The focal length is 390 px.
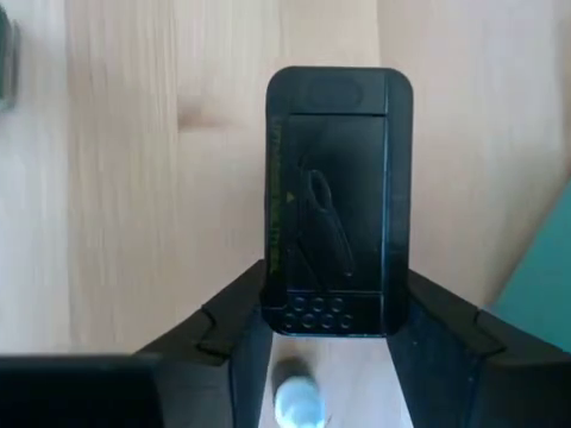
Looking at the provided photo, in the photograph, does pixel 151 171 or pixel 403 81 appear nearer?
pixel 403 81

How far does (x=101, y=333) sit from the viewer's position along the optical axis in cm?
16.4

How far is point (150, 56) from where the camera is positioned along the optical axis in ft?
0.560

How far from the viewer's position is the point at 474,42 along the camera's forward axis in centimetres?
18.6

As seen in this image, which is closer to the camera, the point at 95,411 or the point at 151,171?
the point at 95,411

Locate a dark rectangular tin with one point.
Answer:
(334, 203)

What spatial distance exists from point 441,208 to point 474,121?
4.6 centimetres

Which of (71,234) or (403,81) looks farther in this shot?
(71,234)

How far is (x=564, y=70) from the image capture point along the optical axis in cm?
19.0

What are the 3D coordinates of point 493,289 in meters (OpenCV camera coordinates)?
(0.099, 0.036, 0.181)

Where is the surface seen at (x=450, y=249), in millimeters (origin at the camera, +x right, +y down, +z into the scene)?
(78, 16, 180)

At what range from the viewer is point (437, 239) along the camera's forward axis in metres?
0.180

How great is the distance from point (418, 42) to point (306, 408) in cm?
16.8

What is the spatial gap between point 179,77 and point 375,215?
0.420 ft

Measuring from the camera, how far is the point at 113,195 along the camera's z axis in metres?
0.167

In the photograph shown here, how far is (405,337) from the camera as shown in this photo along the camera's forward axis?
8.7cm

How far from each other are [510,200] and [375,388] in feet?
0.362

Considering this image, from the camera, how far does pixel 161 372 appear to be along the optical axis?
0.117ft
